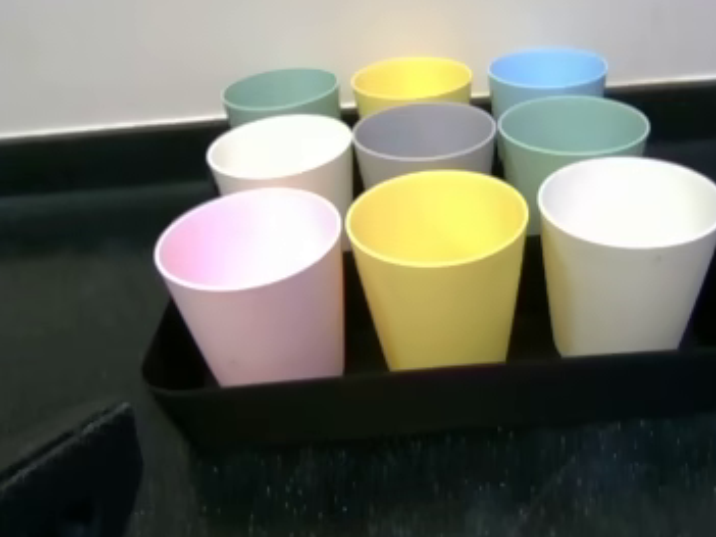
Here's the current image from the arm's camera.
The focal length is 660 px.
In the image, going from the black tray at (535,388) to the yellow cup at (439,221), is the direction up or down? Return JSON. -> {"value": "up"}
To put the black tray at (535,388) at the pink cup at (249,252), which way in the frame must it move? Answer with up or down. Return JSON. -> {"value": "up"}
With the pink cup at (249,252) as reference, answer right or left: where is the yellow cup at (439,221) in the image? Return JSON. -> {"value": "right"}
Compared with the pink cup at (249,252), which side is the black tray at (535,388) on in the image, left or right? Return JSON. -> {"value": "right"}
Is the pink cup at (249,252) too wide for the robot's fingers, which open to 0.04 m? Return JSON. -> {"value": true}
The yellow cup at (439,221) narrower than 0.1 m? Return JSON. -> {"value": true}
